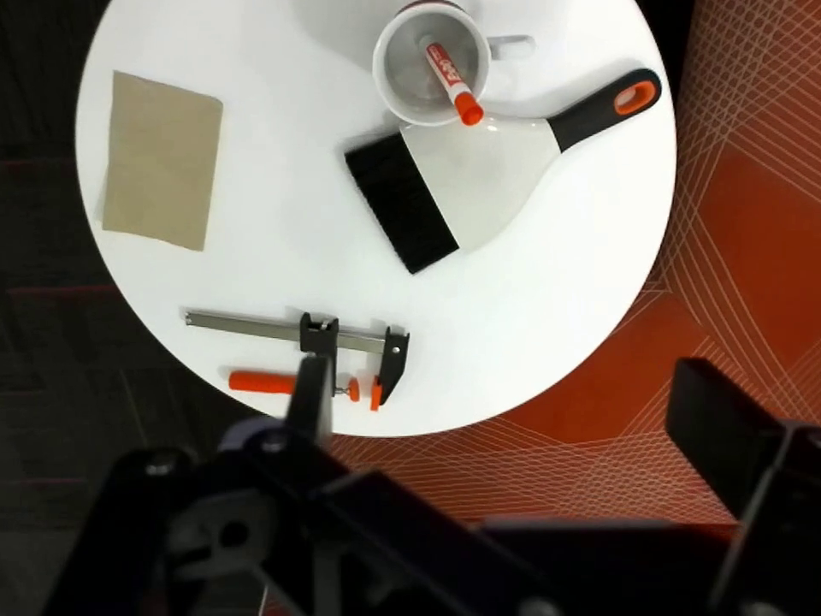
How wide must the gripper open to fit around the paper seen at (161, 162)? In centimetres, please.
Around 10.4 cm
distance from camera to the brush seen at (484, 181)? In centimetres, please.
Around 60.5 cm
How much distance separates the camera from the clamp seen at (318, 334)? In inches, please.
Around 27.4 in
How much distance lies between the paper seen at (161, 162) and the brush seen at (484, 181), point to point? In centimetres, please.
Around 31.9 cm
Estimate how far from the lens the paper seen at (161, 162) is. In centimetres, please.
Around 62.3 cm
